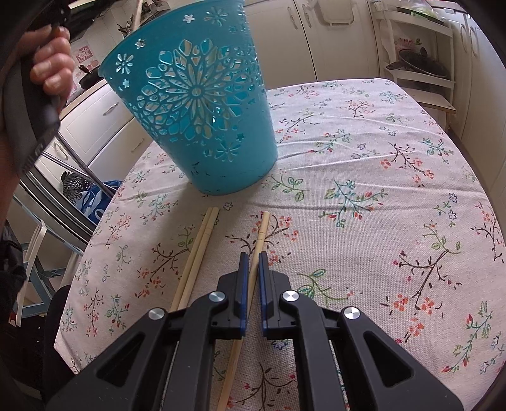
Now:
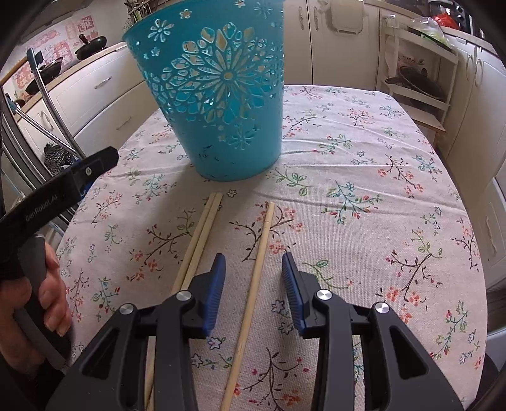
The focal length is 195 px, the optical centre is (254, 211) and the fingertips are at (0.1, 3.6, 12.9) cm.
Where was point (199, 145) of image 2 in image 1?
[188, 163]
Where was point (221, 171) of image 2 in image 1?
[214, 185]
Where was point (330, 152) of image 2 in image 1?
[328, 150]
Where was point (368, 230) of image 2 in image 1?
[371, 230]
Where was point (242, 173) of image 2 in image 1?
[235, 184]
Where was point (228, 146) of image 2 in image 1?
[215, 160]
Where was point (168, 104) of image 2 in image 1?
[151, 128]
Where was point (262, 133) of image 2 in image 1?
[249, 141]
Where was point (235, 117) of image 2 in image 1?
[215, 130]
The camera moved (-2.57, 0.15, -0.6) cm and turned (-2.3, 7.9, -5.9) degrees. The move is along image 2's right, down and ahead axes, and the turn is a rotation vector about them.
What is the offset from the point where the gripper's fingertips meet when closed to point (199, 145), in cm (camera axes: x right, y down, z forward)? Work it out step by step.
Match in image 1: (188, 163)
Lens distortion: small
Without the rotation = (188, 163) rotated by (2.3, -7.9, 5.9) degrees = (162, 143)
Disparity in x = 162 - 199 = -37 px
Pixels from centre = 162 - 254 = -92 px
Depth = (focal length · move right - pixels from centre · move ahead) / disparity = (195 · (-2.57) - (-92) · (-0.6)) / (-37) = (-501.15 - 55.2) / (-37) = -556.35 / (-37) = 15.0 cm
Right of the camera ≈ -4.5 cm
Down from the camera ≈ -5.5 cm
Offset = (right, down, depth) - fingertips = (-4.5, -5.5, 15.0) - (0.1, 3.6, 12.9) = (-4.6, -9.1, 2.1) cm
Is that point where the fingertips would close? no
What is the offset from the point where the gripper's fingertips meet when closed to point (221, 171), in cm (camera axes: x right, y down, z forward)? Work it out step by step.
Match in image 1: (214, 185)
Lens distortion: small
Without the rotation = (214, 185) rotated by (2.3, -7.9, 5.9) degrees = (188, 170)
Disparity in x = 188 - 221 = -33 px
Pixels from centre = 188 - 254 = -66 px
Depth = (focal length · move right - pixels from centre · move ahead) / disparity = (195 · (-2.57) - (-66) · (-0.6)) / (-33) = (-501.15 - 39.6) / (-33) = -540.75 / (-33) = 16.4 cm
Right of the camera = (x - centre x) · depth / focal length = (221 - 254) · 16.4 / 195 = -2.8 cm
Down from the camera = (y - centre y) · depth / focal length = (171 - 211) · 16.4 / 195 = -3.4 cm
Offset = (right, down, depth) - fingertips = (-2.8, -3.4, 16.4) - (0.1, 3.6, 12.9) = (-2.9, -7.0, 3.5) cm
Is that point where the fingertips would close? no
